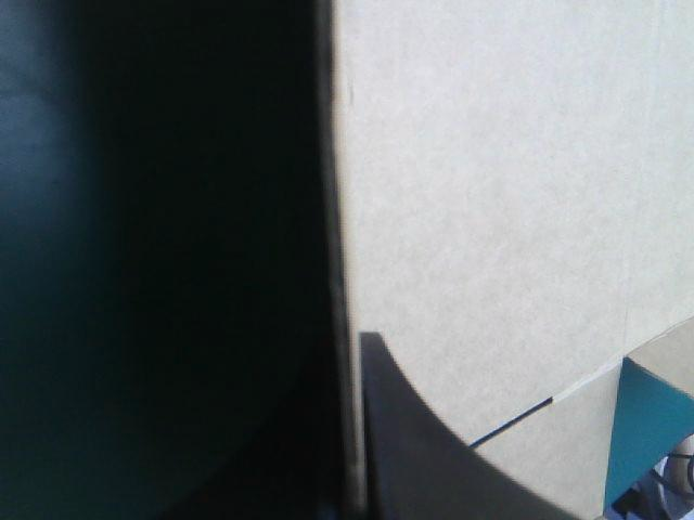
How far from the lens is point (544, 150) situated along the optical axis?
21.9cm

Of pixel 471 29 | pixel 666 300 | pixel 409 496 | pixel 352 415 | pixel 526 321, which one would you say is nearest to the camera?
pixel 409 496

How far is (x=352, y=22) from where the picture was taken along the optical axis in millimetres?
153

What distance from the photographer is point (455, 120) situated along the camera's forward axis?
18.6cm

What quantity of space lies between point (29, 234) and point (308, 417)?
0.073 meters

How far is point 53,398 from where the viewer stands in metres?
0.124

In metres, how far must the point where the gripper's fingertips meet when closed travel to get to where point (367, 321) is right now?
0.060

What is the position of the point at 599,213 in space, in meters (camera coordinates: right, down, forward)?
(0.121, -0.009, 0.255)

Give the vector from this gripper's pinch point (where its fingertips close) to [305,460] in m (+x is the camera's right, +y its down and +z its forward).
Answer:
(-0.006, -0.002, -0.049)

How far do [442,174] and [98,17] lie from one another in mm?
116

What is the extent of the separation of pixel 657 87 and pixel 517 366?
6.01 inches

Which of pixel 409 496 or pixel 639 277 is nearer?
pixel 409 496

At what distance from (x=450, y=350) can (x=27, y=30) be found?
0.170 metres

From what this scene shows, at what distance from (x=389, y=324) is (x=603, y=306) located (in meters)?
0.145

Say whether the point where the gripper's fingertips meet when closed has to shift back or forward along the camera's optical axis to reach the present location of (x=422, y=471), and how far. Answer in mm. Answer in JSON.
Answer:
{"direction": "back", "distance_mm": 52}

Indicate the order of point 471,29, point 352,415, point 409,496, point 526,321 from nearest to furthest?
point 409,496 → point 352,415 → point 471,29 → point 526,321

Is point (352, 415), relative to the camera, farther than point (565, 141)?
No

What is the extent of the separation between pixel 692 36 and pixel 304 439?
29.9cm

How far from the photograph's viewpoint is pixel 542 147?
21.8cm

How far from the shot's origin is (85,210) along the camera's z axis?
0.390 feet

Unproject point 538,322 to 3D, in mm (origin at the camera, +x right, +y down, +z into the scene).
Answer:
(88, 40, 243)

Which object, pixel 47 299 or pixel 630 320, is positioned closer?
pixel 47 299

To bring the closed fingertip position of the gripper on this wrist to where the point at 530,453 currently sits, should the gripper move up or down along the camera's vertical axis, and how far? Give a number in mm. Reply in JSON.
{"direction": "down", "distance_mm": 75}

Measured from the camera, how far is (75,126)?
0.114 meters

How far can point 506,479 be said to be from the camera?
2.58 inches

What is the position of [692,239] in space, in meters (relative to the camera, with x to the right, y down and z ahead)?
(0.209, 0.004, 0.324)

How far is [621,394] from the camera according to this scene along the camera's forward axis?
30.5cm
